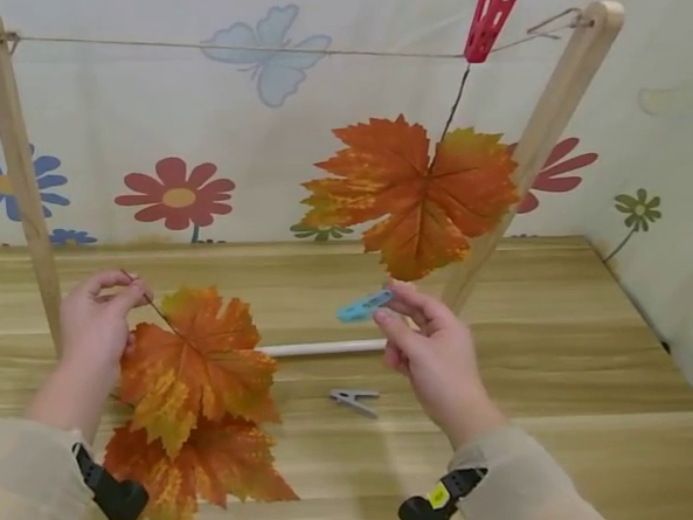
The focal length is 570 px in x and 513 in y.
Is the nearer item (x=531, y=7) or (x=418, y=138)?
(x=418, y=138)

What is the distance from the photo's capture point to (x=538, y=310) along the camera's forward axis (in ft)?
2.675

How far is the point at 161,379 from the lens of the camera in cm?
51.5

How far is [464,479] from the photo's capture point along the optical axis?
0.457 metres

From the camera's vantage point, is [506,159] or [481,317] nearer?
[506,159]

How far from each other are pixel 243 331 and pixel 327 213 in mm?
166

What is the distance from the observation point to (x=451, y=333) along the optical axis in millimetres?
509

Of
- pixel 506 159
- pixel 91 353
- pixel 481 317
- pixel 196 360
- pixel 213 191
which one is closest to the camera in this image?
pixel 91 353

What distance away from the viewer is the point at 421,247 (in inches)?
20.49

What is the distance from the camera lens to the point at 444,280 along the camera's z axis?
63.8 centimetres

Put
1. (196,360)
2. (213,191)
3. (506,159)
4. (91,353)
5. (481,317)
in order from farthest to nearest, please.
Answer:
(481,317) → (213,191) → (196,360) → (506,159) → (91,353)

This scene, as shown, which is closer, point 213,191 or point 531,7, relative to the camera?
point 531,7

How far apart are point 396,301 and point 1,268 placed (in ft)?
1.832

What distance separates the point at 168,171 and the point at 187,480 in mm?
376

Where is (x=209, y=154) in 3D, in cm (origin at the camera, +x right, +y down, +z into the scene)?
(-15.8, -13.6, 64.7)

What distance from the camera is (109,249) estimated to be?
2.570 feet

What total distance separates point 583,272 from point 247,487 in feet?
1.864

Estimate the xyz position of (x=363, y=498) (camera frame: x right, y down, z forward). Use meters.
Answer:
(0.013, 0.261, 0.598)

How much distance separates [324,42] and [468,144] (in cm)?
19.4

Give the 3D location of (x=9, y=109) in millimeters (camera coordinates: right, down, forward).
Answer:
(-212, -106, 325)

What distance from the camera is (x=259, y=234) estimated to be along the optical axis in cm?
81.3

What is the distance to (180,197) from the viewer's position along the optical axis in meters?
0.699

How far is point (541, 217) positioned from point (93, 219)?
63.3 cm
